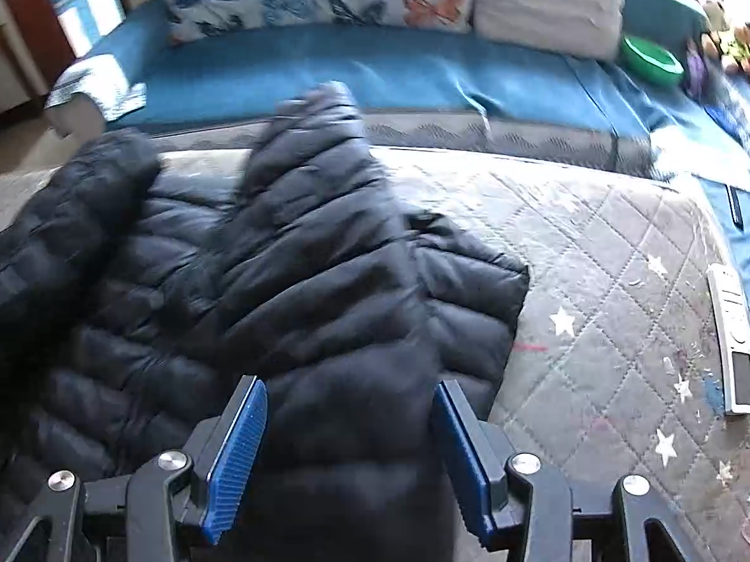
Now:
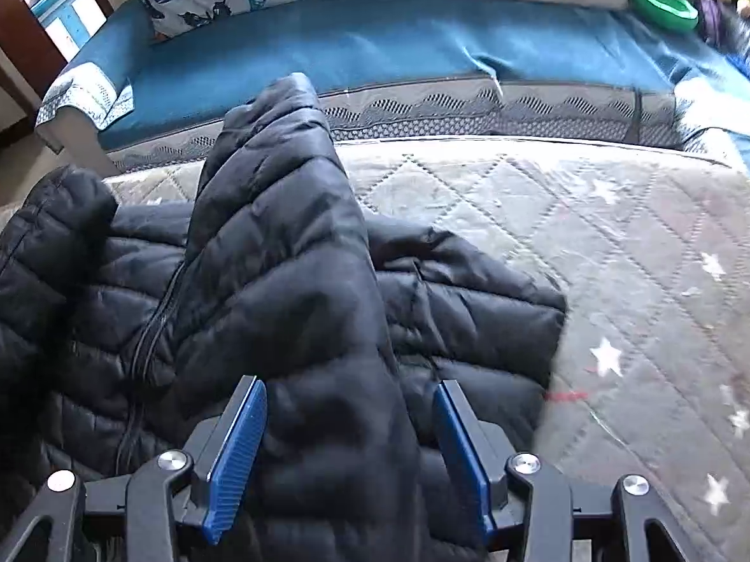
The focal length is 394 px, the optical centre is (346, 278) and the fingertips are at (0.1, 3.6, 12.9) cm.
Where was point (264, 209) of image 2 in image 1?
[314, 168]
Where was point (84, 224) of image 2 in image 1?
[139, 177]
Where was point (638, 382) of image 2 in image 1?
[590, 345]
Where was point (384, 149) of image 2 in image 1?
[389, 154]
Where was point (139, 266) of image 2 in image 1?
[179, 222]
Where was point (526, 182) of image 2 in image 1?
[502, 189]
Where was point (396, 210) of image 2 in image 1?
[398, 200]
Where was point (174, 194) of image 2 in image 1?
[211, 171]
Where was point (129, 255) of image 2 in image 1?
[170, 212]
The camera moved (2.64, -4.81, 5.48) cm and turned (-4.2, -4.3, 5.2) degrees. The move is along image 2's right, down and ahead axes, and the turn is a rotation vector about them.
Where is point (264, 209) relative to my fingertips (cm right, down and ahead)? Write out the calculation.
Same point in image 1: (314, 168)
Lens distortion: small
With the camera's turn undone = (314, 168) rotated by (4.2, 4.3, -5.2) degrees = (332, 139)
Shift in y = 139 - 209 = -70 px
Pixels from centre = 139 - 278 = -139 px
Depth = (focal length * move down - pixels from centre * move ahead) / shift = (394 * (-4.81) - (-139) * 5.48) / (-70) = (-1895.14 - (-761.72)) / (-70) = -1133.42 / (-70) = 16.2 cm
Right of the camera = (x - centre x) * depth / focal length = (264 - 346) * 16.2 / 394 = -3.4 cm
Down from the camera = (y - centre y) * depth / focal length = (209 - 278) * 16.2 / 394 = -2.8 cm
Offset = (right, down, depth) - fingertips = (-3.4, -2.8, 16.2) - (0.1, 3.6, 12.9) = (-3.5, -6.4, 3.3) cm
Between the fingers? no
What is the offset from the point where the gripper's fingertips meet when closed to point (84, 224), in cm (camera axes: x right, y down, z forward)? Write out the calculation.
Same point in image 1: (139, 177)
Lens distortion: too large to triangulate
Depth ~ 21.6 cm
Right of the camera ~ -17.3 cm
Down from the camera ~ -3.6 cm
Offset = (right, down, depth) - fingertips = (-17.3, -3.6, 21.6) - (0.1, 3.6, 12.9) = (-17.4, -7.2, 8.7) cm
Between the fingers? no
